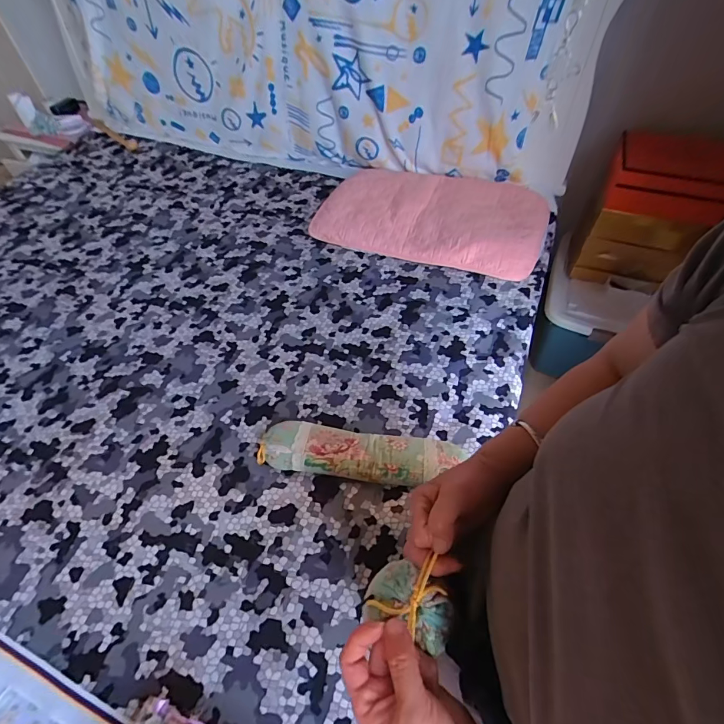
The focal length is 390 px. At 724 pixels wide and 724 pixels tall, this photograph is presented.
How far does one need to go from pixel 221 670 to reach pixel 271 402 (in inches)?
18.37

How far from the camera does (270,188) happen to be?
161.0cm

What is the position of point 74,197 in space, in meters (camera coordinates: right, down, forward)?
(-1.196, -0.686, 1.638)

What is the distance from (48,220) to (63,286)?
1.655 ft

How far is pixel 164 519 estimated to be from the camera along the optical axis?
2.336 feet

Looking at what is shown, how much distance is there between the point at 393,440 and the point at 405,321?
1.251ft

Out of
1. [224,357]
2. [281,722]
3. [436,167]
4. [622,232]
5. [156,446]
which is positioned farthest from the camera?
[436,167]

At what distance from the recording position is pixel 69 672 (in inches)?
22.95

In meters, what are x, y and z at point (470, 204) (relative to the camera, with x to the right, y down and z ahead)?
(0.342, -0.495, 1.239)

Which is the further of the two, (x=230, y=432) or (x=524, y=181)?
(x=524, y=181)

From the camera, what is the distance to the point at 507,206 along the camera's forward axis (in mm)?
1300

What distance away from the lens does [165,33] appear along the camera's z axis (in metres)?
1.72

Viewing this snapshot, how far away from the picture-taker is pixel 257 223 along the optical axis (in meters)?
1.41

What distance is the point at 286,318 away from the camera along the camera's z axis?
1.04 m

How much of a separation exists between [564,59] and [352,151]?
2.584ft

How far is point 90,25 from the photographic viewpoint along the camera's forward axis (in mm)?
1882

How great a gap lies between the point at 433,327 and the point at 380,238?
1.272 feet

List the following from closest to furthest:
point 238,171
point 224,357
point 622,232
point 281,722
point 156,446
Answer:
point 281,722 < point 156,446 < point 224,357 < point 622,232 < point 238,171

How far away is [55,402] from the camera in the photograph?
0.92m

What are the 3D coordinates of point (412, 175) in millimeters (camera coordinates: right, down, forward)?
(178, -663, 1404)

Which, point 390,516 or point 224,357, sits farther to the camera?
point 224,357

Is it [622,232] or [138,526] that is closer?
[138,526]

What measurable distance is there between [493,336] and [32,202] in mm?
1905
